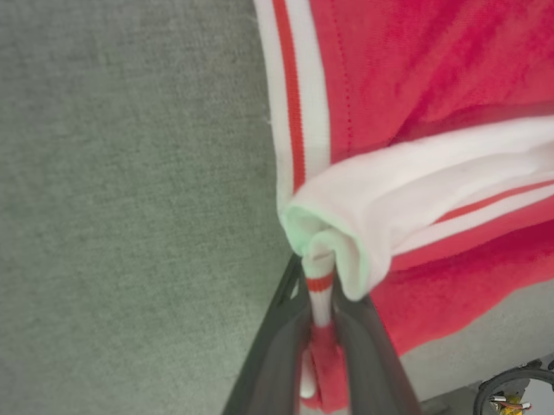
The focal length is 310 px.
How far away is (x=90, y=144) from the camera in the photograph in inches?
4.63

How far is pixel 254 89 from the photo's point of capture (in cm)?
11.6

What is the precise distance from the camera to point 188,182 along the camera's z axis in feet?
0.405

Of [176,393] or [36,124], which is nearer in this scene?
[36,124]

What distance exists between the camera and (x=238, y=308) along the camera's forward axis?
144 mm

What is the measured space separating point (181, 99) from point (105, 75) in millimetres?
25

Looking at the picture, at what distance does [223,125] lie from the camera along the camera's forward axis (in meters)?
0.118

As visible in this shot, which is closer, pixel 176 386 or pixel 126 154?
pixel 126 154

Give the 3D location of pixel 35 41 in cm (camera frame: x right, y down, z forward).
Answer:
(-7.8, -5.4, 10.8)

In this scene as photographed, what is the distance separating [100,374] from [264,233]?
9.6 centimetres

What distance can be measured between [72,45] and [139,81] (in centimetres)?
2.3

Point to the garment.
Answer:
(491, 100)

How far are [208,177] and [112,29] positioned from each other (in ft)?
0.186

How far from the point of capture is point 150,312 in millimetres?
140

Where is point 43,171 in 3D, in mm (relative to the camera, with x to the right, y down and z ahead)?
(-81, -13, 119)

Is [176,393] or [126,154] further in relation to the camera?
[176,393]

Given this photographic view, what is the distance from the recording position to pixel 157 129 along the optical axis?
0.386 feet

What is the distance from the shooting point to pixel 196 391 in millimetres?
156
